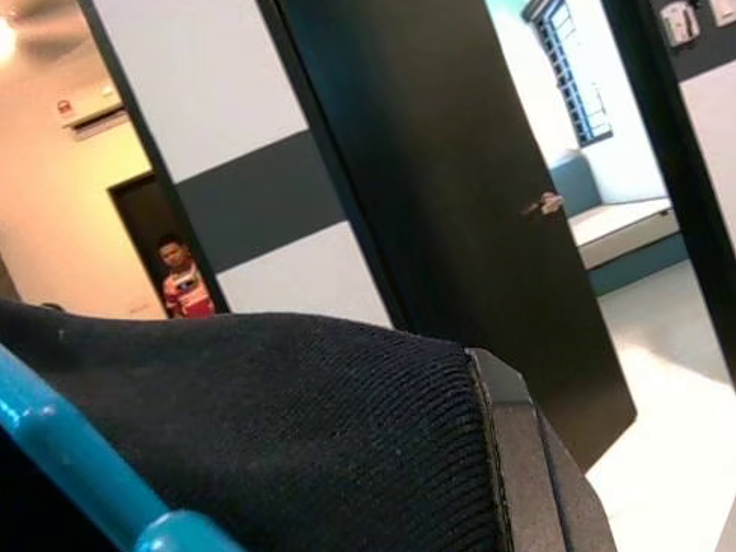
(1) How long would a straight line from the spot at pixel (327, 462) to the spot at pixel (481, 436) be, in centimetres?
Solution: Approximately 2 cm.
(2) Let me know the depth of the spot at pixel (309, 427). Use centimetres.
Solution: Depth: 9 cm.
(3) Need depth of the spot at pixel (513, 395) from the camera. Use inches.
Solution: The depth is 3 in.
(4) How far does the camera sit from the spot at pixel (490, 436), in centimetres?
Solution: I'd say 8 cm.
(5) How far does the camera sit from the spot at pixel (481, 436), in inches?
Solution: I'd estimate 3 in.
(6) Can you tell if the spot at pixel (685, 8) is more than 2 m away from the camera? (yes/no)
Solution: No
